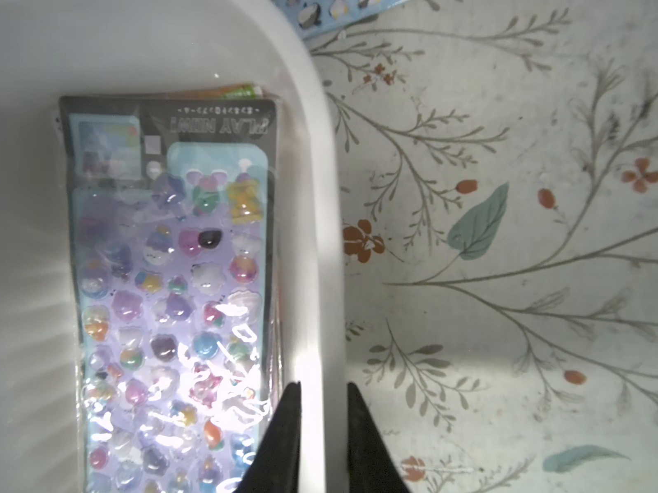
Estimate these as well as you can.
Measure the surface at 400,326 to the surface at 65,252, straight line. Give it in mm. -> roughly 160 millimetres
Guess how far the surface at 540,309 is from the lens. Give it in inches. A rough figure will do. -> It's 5 inches away.
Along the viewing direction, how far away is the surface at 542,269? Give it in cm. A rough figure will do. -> Roughly 12 centimetres from the viewpoint.
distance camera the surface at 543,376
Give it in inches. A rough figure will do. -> 5 inches from the camera.
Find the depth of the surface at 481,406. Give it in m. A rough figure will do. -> The depth is 0.13 metres.
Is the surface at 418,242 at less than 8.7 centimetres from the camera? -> no
